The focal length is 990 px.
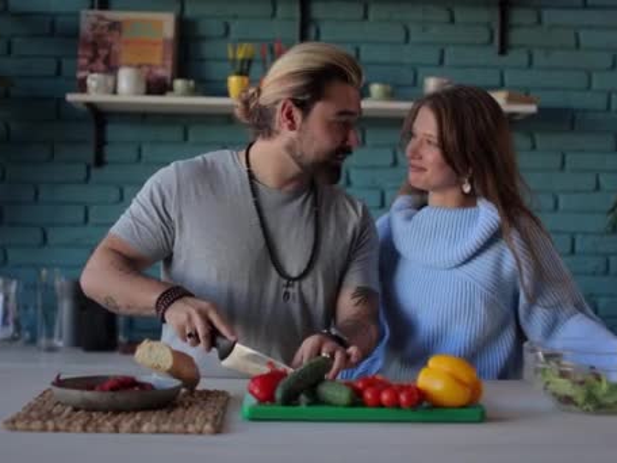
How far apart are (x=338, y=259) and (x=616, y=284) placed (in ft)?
5.75

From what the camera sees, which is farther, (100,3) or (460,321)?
(100,3)

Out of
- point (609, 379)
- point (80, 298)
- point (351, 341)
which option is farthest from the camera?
point (80, 298)

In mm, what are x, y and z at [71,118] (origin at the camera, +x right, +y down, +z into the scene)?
(-864, -412, 3649)

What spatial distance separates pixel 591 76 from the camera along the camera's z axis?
3673mm

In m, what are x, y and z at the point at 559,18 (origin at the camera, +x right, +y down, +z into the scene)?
(0.94, -0.79, 3.66)

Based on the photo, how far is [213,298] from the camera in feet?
7.29

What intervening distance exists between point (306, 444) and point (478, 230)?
1.13 metres

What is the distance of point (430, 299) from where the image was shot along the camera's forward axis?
7.81 ft

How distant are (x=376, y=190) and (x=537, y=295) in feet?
4.42

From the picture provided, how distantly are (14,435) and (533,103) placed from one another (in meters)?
2.40

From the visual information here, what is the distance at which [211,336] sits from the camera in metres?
1.84

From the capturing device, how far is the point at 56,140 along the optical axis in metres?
3.65

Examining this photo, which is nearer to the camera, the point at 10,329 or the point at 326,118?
the point at 326,118

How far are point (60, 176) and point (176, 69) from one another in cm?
58

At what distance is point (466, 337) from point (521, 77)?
1.60m

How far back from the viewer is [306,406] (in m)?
1.57

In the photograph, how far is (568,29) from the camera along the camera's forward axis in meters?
3.67

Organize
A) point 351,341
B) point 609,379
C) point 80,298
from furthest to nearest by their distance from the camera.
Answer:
1. point 80,298
2. point 351,341
3. point 609,379

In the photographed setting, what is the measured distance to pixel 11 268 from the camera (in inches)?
144

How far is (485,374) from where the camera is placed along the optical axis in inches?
93.2

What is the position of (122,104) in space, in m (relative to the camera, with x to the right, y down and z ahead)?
(-0.64, -0.44, 3.47)

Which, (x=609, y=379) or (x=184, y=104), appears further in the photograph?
(x=184, y=104)
